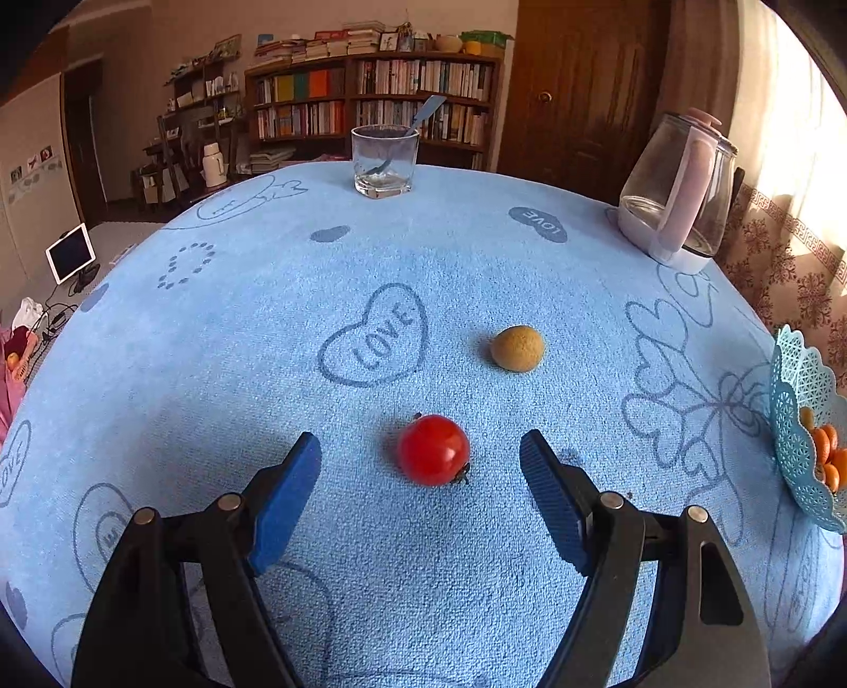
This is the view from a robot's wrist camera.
Prompt: How far away from the viewer does the round brown fruit sit in meters? Use a full sentence.
Response: From the lens, the round brown fruit is about 0.16 meters away.

Prompt: The small red tomato at (433, 450) from the round brown fruit at (517, 348), distance in meters? Use a full sentence.
Response: The round brown fruit lies at a distance from the small red tomato of about 0.07 meters.

Prompt: How wide is the small red tomato where the fingers would close on it in meters? Use a full sentence.
Response: The true width of the small red tomato is 0.03 meters.

